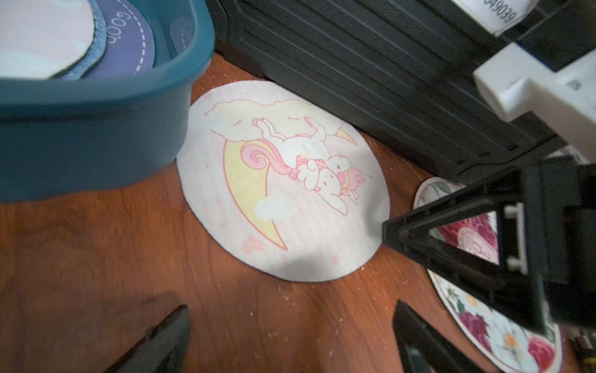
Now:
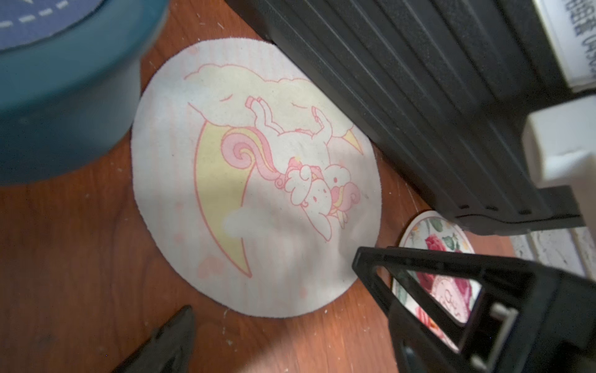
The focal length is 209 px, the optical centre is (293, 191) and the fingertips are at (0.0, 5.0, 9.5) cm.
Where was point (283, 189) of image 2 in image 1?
[297, 179]
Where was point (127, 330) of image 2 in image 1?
[205, 291]
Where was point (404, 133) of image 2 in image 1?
[386, 112]
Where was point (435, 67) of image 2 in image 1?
[390, 53]
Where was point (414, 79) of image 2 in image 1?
[377, 66]
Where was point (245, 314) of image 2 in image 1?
[289, 280]
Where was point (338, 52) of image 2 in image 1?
[316, 67]
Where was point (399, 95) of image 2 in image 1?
[371, 83]
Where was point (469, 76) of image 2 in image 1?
[418, 52]
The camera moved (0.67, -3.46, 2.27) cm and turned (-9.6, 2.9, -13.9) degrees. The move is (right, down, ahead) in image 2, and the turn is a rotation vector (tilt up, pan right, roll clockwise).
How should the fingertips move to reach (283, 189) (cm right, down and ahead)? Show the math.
Match in image 1: (297, 179)
Lens distortion: small
Corrected for the turn = (297, 179) rotated by (9.6, -2.9, 13.9) degrees = (294, 144)
Disparity in y = 144 − 189 = -45 px
Pixels from centre = 144 − 191 = -47 px
Depth = (focal length × move down − pixels from centre × move ahead) / disparity = (209 × (-3.46) − (-47) × 2.27) / (-45) = (-723.14 − (-106.69)) / (-45) = -616.45 / (-45) = 13.7 cm
Right of the camera = (x − centre x) × depth / focal length = (283 − 293) × 13.7 / 209 = -0.7 cm
Down from the camera = (y − centre y) × depth / focal length = (189 − 191) × 13.7 / 209 = -0.1 cm
Offset = (right, down, depth) − fingertips = (-0.7, -0.1, 13.7) − (0.0, 5.0, 9.5) = (-0.7, -5.1, 4.2) cm
Between the fingers? no
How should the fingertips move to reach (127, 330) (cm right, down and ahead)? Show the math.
Match in image 1: (205, 291)
Lens distortion: small
Corrected for the turn = (205, 291) rotated by (9.6, -2.9, 13.9) degrees = (181, 229)
Disparity in y = 229 − 330 = -101 px
Pixels from centre = 229 − 191 = 38 px
Depth = (focal length × move down − pixels from centre × move ahead) / disparity = (209 × (-3.46) − 38 × 2.27) / (-101) = (-723.14 − 86.26) / (-101) = -809.4 / (-101) = 8.0 cm
Right of the camera ≈ -6.4 cm
Down from the camera ≈ 5.0 cm
Offset = (right, down, depth) − fingertips = (-6.4, 5.0, 8.0) − (0.0, 5.0, 9.5) = (-6.4, 0.0, -1.5) cm
Between the fingers? no
